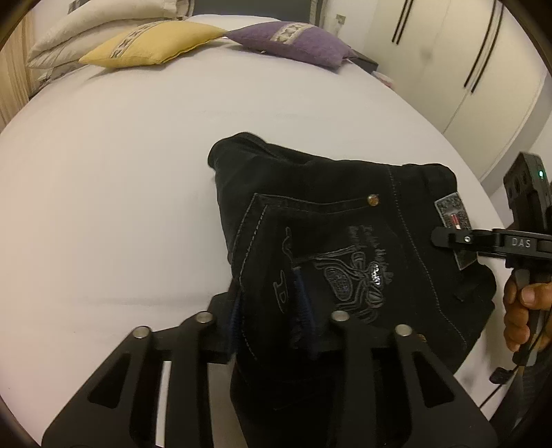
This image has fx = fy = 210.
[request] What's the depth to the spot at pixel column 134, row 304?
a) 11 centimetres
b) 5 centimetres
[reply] a
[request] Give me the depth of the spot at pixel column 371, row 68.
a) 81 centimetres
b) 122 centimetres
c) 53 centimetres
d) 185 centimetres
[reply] b
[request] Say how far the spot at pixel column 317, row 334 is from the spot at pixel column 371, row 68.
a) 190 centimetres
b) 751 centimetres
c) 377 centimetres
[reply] a
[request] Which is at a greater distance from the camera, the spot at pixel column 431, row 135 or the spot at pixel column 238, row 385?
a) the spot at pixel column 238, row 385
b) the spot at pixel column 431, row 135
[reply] b
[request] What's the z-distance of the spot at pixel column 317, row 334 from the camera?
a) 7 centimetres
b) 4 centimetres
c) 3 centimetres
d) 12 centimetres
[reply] a
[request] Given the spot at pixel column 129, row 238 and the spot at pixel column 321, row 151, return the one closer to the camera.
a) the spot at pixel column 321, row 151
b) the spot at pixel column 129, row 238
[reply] b
